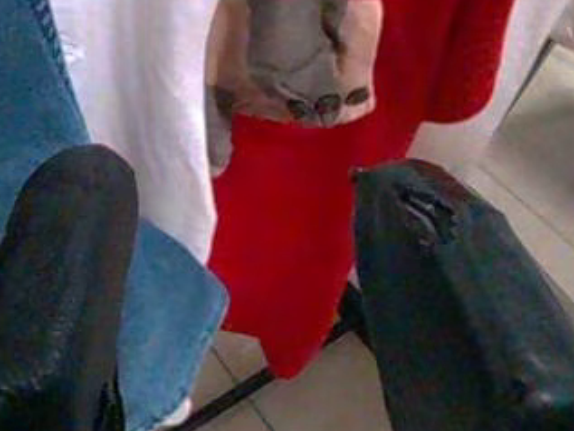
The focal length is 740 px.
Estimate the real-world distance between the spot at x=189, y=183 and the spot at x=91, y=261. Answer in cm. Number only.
32.3
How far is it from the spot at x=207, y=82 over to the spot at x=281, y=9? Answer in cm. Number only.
6.9
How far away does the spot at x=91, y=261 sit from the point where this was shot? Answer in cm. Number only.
7.4
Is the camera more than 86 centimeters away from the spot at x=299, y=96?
No.
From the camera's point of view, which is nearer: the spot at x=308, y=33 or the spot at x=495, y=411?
spot at x=495, y=411
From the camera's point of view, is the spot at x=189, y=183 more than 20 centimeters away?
Yes.
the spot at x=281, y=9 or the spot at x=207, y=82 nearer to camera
spot at x=281, y=9
